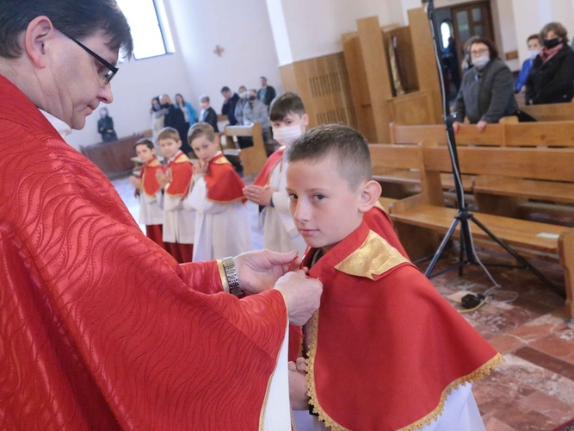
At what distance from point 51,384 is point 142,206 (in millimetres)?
4911

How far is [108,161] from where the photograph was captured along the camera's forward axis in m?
16.6

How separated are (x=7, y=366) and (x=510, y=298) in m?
3.42

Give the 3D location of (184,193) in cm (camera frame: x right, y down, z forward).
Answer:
(-90, -19, 516)

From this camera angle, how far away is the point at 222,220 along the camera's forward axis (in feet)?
15.4

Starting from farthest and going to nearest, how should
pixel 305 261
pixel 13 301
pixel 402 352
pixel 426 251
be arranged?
1. pixel 426 251
2. pixel 305 261
3. pixel 402 352
4. pixel 13 301

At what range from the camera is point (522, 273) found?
13.8 feet

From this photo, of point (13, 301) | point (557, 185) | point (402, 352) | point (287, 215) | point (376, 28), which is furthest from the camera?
point (376, 28)

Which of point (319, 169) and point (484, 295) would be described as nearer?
point (319, 169)

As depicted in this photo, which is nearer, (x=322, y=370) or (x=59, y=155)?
(x=59, y=155)

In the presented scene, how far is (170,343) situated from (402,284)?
0.62 meters

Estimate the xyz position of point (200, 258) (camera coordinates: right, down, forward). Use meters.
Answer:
(-0.72, 0.35, 4.83)

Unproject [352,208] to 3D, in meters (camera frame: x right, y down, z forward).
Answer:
(0.18, -0.02, 1.64)

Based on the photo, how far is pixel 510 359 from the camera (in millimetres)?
3102

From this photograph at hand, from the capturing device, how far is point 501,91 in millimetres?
5371

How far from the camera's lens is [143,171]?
5.97 metres

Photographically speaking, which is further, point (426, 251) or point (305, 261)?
point (426, 251)

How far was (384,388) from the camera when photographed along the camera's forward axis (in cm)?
145

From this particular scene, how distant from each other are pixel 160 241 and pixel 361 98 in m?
5.06

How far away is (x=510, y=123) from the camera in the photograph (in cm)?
478

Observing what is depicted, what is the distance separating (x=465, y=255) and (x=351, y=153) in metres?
3.32

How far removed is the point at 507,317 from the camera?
11.7 feet

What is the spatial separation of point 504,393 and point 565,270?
3.17 feet
